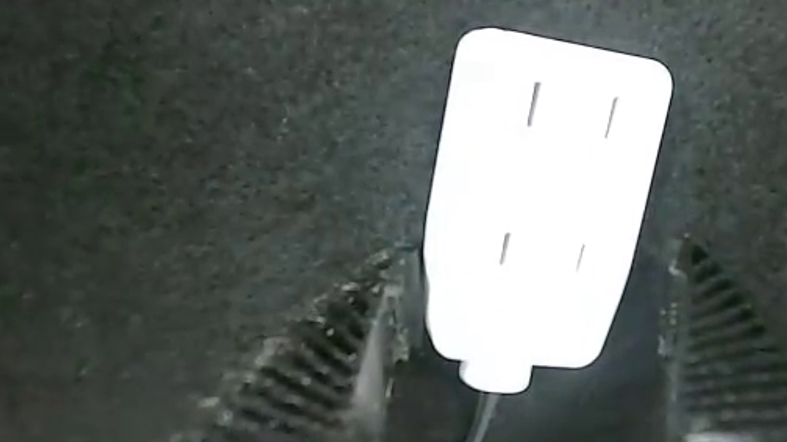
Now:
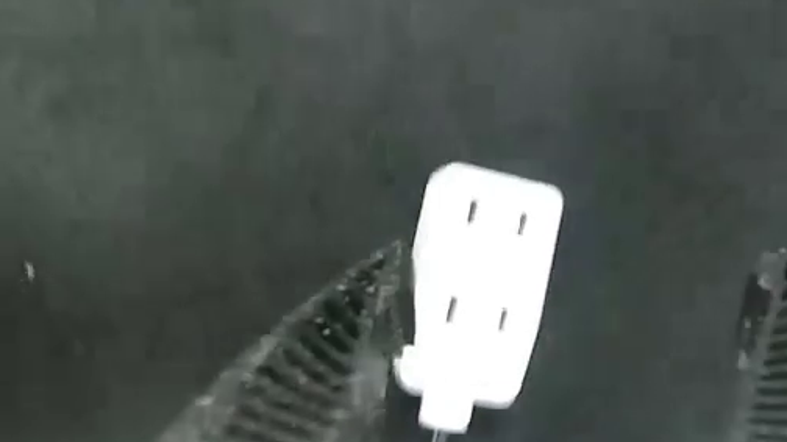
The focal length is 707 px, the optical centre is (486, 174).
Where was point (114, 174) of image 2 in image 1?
out of view
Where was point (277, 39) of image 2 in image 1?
out of view
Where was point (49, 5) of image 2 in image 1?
out of view
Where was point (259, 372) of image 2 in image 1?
on the gripper
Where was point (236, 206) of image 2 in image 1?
[56, 211]
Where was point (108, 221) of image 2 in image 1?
out of view
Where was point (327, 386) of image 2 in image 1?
on the gripper
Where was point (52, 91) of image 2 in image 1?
out of view
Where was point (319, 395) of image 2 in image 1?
on the gripper
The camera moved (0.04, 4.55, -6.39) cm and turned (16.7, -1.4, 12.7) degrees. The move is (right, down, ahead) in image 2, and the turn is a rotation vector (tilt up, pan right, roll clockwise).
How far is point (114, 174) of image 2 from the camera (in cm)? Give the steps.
Same point in image 1: out of view, so can't triangulate
Depth: about 17.0 cm
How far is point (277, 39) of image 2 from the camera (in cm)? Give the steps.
Same point in image 1: out of view, so can't triangulate
Depth: about 17.8 cm
